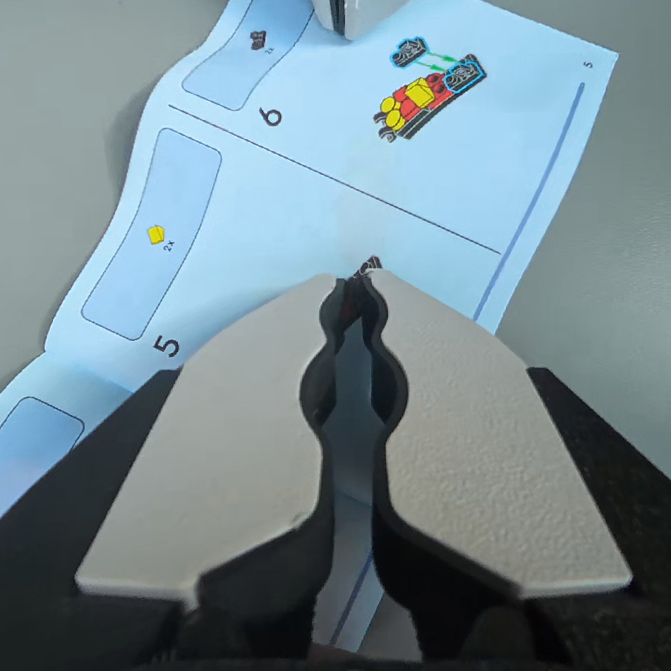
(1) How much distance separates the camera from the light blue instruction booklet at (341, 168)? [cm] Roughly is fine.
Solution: 15
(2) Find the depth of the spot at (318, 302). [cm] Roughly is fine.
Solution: 11
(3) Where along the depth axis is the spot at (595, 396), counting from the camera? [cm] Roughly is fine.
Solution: 14
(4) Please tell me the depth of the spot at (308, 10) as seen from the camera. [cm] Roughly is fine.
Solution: 15
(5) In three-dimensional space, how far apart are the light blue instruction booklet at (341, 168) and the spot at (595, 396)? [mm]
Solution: 88
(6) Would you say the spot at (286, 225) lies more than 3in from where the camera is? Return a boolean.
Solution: true
